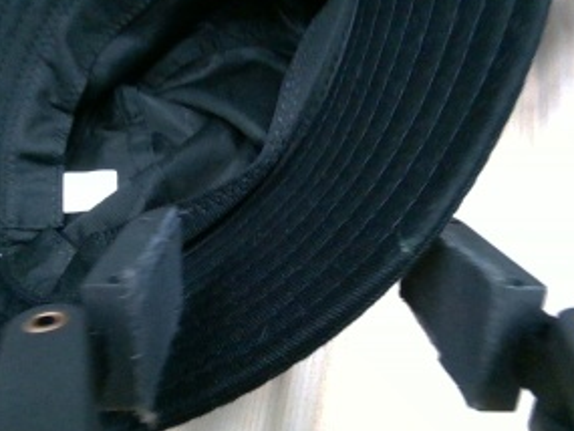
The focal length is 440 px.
[INFO] the surface at (x=7, y=5) camera range (centimeters): 21.0
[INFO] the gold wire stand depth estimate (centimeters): Not in this picture
[INFO] the surface at (x=568, y=121) depth from viewpoint (centimeters): 23.4
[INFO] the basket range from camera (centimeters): Not in this picture
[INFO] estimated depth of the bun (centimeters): Bun not found
[INFO] small white tag (x, y): (x=89, y=188)
